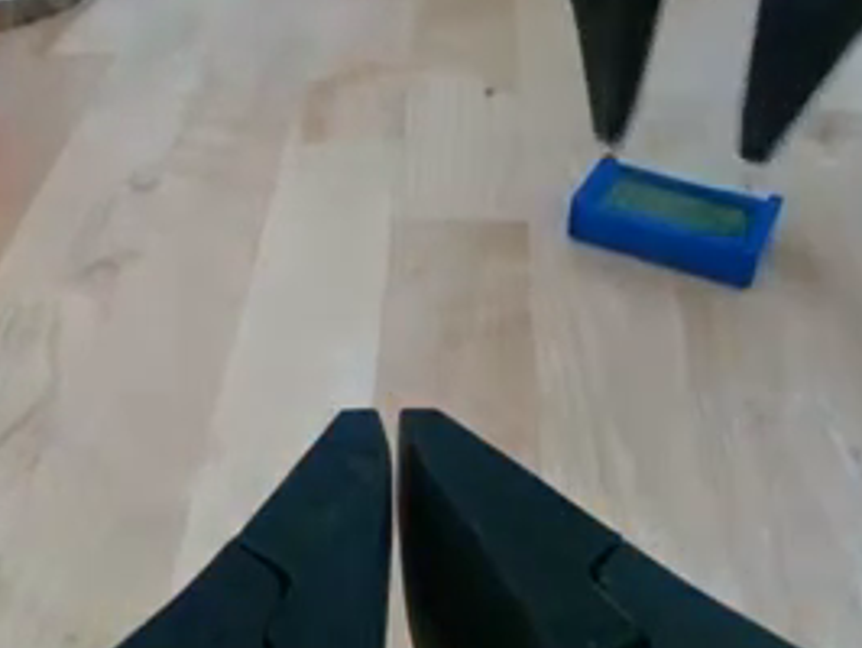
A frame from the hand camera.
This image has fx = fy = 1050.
What is the length of the rectangle at 675,215 at its widest or tallest, whichever is longer?
0.06 meters
